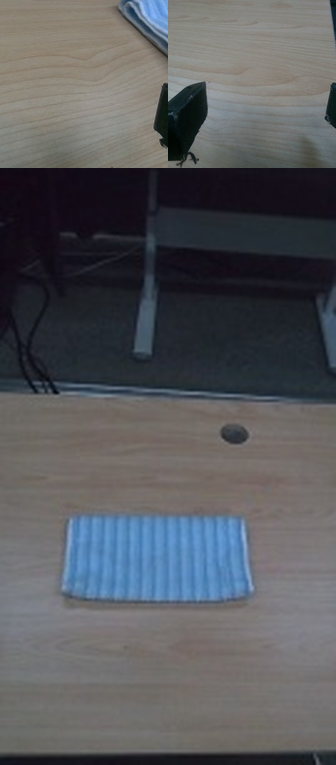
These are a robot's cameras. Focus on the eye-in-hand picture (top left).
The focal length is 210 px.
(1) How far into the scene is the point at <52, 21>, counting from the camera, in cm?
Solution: 21.8 centimeters
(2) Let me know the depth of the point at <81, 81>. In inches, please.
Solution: 6.8 inches
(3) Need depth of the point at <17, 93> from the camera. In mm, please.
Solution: 146 millimeters
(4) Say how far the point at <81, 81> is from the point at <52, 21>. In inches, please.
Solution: 3.3 inches
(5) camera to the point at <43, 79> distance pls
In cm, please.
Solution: 16.2 centimeters
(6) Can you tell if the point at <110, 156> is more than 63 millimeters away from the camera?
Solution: yes
